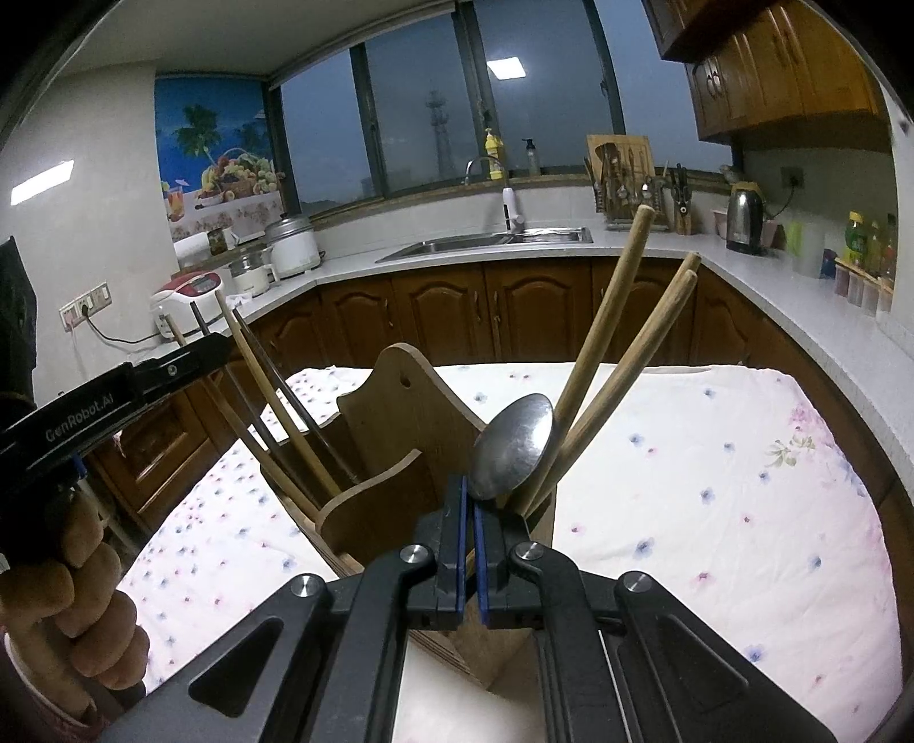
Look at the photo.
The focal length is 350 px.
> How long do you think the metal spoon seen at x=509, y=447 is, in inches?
Approximately 1.5 in.
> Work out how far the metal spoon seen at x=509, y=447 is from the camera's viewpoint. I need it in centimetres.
Roughly 10.0 cm.
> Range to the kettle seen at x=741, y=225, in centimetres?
That's 79.1 cm.
